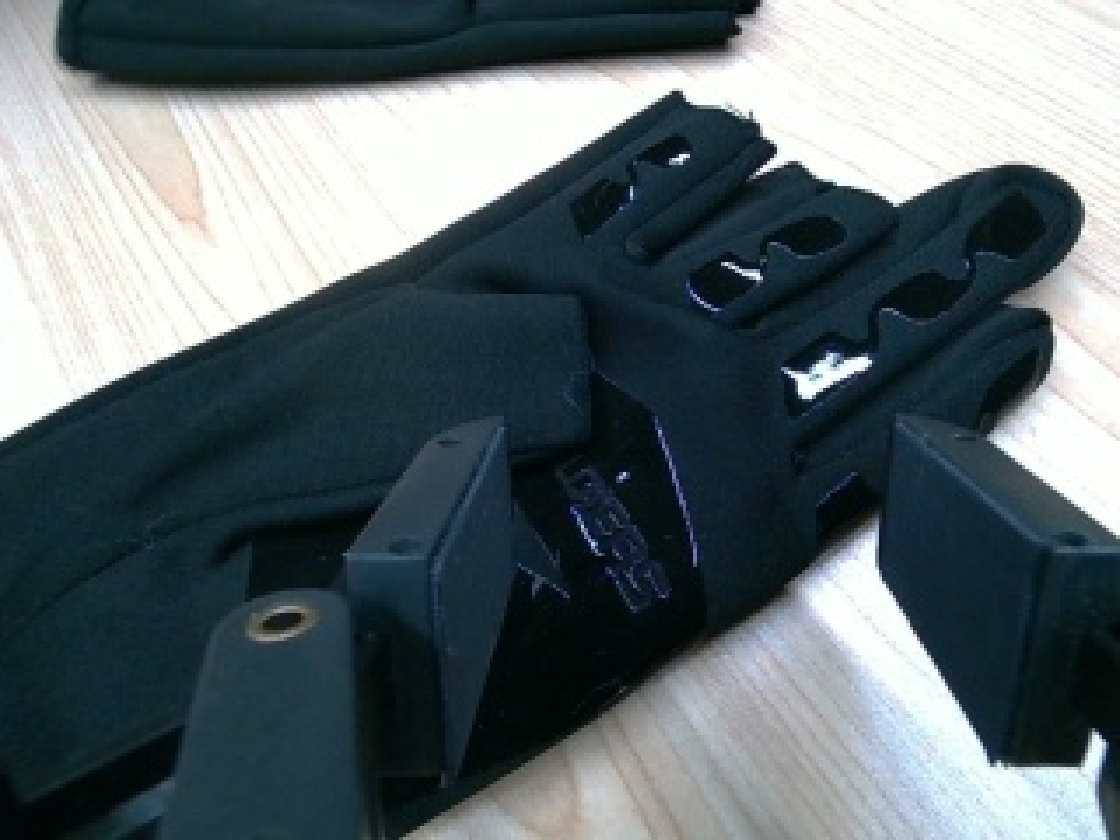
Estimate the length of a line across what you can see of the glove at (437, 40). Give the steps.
Physical span: about 17.8 cm
Opposite edges: (57, 40), (722, 40)
Span in the image = 722 - 57 = 665 px
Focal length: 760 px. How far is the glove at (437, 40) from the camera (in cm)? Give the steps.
Distance = focal length * physical span / span in the image = 760 * 17.8 / 665 = 20.3 cm
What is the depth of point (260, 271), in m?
0.17
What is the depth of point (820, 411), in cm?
12.5
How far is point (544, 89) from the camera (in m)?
0.19
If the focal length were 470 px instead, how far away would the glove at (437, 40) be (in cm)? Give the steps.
Distance = focal length * physical span / span in the image = 470 * 17.8 / 665 = 12.6 cm
